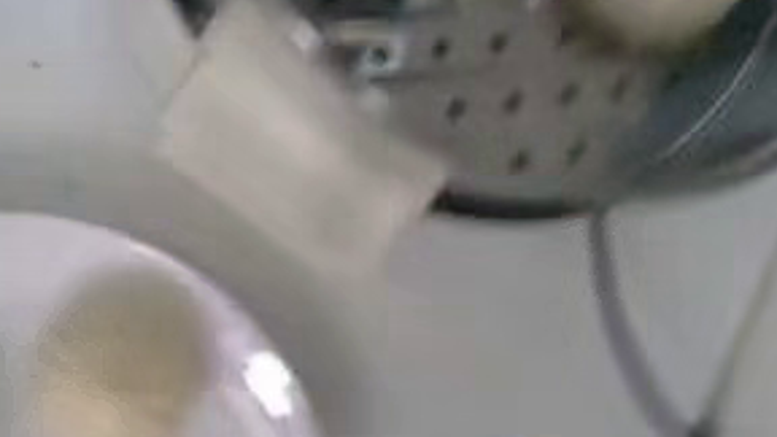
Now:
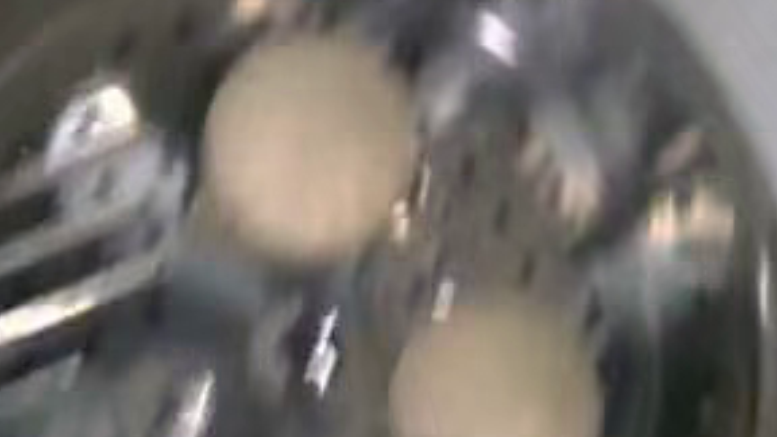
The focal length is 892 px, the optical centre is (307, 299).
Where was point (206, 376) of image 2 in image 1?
out of view
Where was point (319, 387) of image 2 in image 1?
out of view
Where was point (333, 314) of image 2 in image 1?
out of view
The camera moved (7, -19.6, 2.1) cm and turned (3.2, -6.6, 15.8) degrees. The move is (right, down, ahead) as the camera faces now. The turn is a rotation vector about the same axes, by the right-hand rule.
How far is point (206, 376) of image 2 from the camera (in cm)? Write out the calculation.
In image 1: out of view, so can't triangulate
Depth ≈ 31.7 cm
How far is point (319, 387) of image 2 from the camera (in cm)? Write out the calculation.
In image 1: out of view, so can't triangulate
Depth ≈ 32.1 cm
